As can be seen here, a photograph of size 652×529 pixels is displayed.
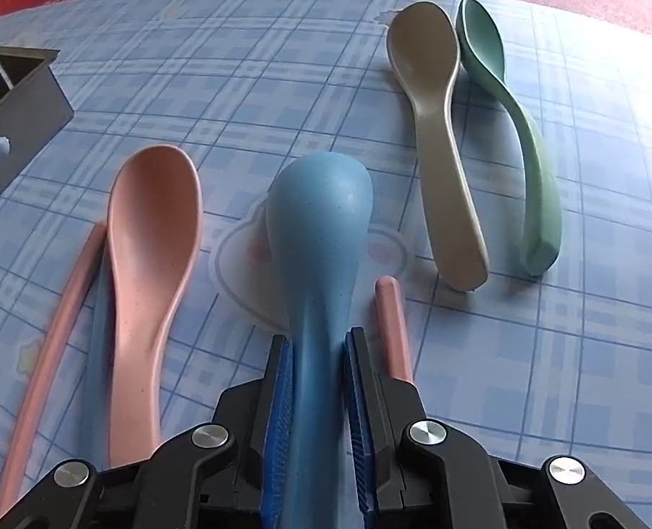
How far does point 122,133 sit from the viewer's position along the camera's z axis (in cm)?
19.8

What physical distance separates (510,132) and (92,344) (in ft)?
0.594

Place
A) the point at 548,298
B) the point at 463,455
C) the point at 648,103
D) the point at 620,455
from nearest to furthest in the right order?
the point at 463,455 < the point at 620,455 < the point at 548,298 < the point at 648,103

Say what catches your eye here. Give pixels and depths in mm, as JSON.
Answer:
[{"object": "blue spoon", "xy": [320, 271], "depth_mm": 127}, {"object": "pink chopstick", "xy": [400, 336], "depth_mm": 130}, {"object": "pink spoon", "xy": [150, 257], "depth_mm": 143}]

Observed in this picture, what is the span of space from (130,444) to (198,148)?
0.128 m

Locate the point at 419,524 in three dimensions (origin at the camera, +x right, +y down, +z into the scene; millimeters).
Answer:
(16, 45, 67)

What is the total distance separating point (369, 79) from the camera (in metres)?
0.200

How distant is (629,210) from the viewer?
0.147 m

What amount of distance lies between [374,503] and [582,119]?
0.188m

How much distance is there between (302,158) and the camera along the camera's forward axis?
146 mm

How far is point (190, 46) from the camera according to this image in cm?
23.6

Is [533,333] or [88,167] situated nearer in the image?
[533,333]

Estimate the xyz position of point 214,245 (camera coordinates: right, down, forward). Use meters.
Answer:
(-0.040, -0.007, 0.156)

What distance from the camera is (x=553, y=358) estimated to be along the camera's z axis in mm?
123

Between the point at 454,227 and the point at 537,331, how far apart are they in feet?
0.138

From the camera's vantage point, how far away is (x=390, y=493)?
69 millimetres

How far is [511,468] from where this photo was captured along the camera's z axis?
0.074 meters

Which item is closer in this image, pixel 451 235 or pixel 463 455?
pixel 463 455
